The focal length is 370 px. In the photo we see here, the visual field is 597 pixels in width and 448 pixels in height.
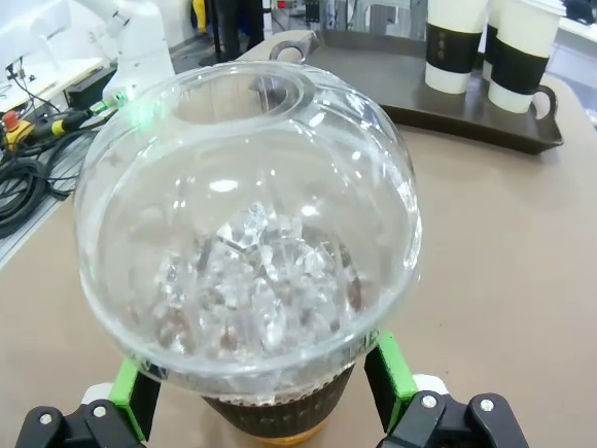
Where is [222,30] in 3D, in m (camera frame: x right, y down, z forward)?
(-0.579, -1.472, 2.546)

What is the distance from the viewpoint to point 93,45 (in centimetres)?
232.6

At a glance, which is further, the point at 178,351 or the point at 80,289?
the point at 80,289

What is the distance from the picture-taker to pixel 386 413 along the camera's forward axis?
0.10 metres

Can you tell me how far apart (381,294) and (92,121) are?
768mm

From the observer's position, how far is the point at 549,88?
0.43 metres

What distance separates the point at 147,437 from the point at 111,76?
1.00m

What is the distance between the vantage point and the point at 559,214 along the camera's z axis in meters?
0.30

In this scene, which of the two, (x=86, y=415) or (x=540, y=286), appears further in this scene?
(x=540, y=286)

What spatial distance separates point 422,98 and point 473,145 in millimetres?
114

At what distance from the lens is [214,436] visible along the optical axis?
7.17 inches

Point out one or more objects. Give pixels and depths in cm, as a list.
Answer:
- iced coffee cup (251, 267): 6.5 cm

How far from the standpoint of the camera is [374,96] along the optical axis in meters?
0.46

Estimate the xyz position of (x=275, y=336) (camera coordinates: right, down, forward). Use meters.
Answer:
(-0.004, 0.020, 0.066)

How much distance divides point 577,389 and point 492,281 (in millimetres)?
105

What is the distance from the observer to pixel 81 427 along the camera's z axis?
75 millimetres

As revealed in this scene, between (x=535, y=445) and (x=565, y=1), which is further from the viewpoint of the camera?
(x=565, y=1)

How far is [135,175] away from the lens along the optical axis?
69mm
